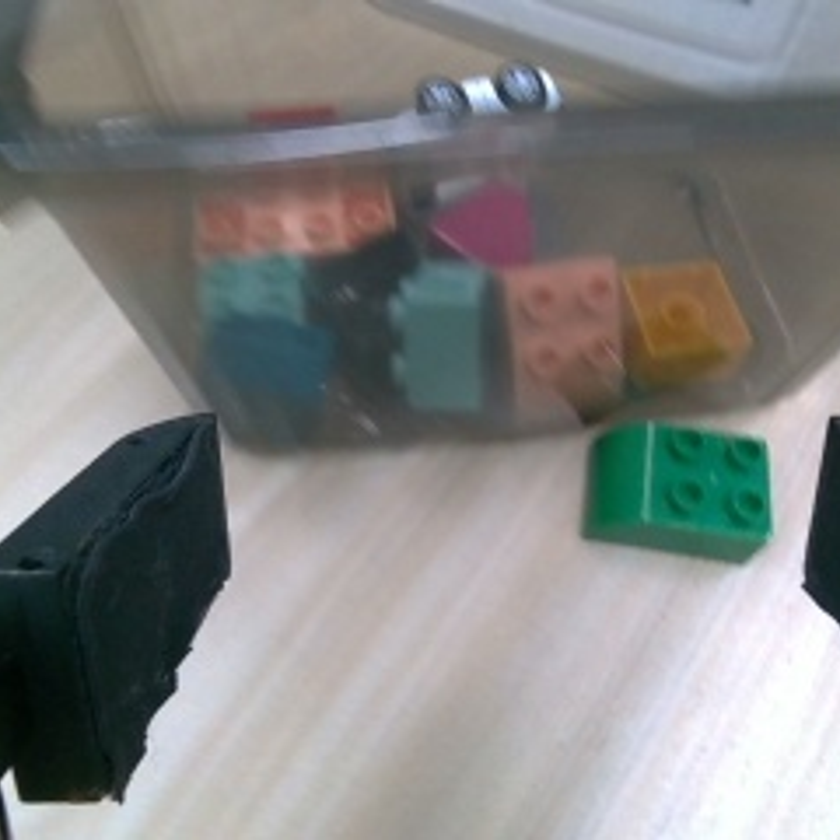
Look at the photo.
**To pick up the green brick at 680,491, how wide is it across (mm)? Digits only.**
34

